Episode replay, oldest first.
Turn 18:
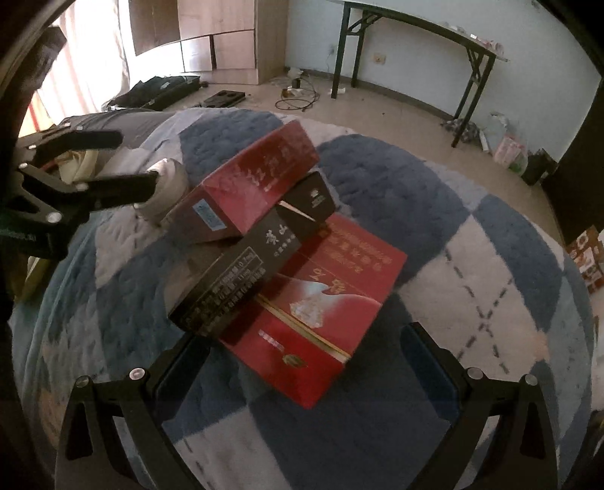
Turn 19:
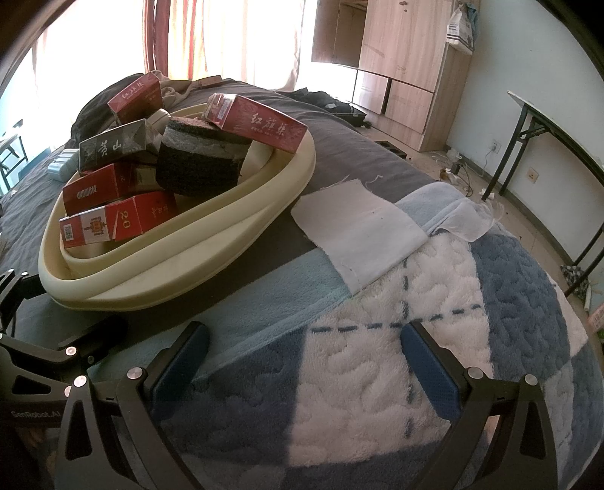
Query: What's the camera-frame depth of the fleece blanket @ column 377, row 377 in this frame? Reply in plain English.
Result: It's 0.3 ft away.
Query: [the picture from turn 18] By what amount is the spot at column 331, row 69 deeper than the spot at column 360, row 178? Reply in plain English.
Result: My estimate is 4.0 ft.
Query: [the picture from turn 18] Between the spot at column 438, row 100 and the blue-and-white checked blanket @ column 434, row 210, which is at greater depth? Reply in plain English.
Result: The spot at column 438, row 100 is the farther one.
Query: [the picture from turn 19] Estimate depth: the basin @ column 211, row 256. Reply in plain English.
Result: Maybe 0.3 ft.
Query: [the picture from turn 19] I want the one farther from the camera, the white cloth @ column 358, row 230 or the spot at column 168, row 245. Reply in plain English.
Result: The white cloth @ column 358, row 230 is more distant.
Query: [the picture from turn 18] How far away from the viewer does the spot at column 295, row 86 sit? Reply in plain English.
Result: It's 4.2 ft away.
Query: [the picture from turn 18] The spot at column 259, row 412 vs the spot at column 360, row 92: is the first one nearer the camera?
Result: Yes.
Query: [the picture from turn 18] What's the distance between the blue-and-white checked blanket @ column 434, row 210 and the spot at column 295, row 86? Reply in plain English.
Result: About 5.0 ft apart.
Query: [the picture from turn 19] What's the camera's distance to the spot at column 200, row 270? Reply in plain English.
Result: About 0.3 ft from the camera.
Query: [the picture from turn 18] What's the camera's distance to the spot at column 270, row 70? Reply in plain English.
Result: The depth is 4.5 ft.
